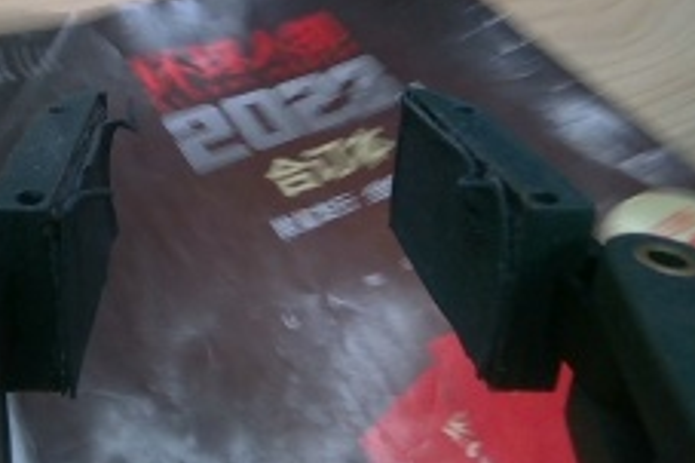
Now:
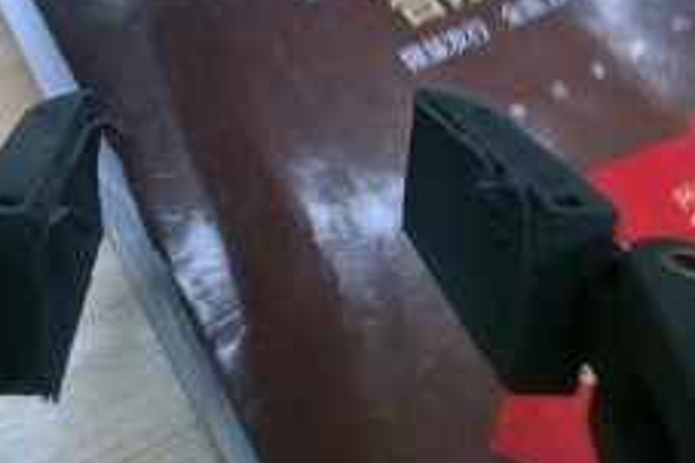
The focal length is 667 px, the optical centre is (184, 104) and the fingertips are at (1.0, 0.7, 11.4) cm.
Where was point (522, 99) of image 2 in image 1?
[380, 268]
